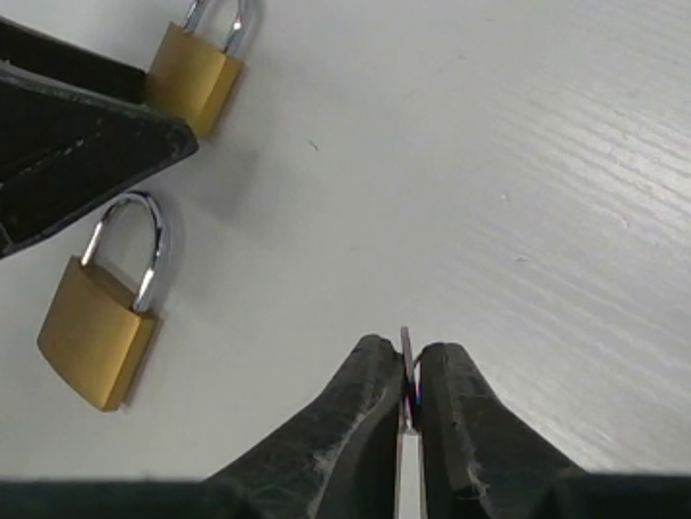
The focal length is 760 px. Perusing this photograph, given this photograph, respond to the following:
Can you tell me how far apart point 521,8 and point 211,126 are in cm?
15.6

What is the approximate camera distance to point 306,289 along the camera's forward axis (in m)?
0.314

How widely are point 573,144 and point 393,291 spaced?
0.086 meters

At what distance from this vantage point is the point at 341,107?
31.3 centimetres

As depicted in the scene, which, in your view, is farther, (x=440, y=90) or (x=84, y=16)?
(x=84, y=16)

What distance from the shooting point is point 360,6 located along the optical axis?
1.025 feet

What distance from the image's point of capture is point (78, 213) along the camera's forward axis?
29.1cm

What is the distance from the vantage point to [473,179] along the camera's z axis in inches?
10.71

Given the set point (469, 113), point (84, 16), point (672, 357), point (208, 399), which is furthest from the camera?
point (84, 16)

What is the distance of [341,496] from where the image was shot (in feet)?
0.243

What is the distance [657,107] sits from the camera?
23.4 cm

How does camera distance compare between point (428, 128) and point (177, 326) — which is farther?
point (177, 326)

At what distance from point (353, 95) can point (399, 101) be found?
0.92 inches

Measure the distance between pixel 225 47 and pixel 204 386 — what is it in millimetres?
153

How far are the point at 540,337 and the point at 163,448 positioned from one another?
192mm

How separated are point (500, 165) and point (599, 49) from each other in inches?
2.02

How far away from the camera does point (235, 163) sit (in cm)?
34.7

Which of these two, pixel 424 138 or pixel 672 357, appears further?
pixel 424 138

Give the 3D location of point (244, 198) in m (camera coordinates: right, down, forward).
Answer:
(-0.043, -0.027, 0.341)

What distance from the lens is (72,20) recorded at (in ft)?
1.436

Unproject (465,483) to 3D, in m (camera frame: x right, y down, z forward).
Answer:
(0.012, 0.023, 0.076)

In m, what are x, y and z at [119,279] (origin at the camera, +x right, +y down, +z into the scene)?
(-0.110, 0.010, 0.386)

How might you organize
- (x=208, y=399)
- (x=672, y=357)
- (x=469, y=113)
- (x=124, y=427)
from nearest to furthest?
(x=672, y=357)
(x=469, y=113)
(x=208, y=399)
(x=124, y=427)
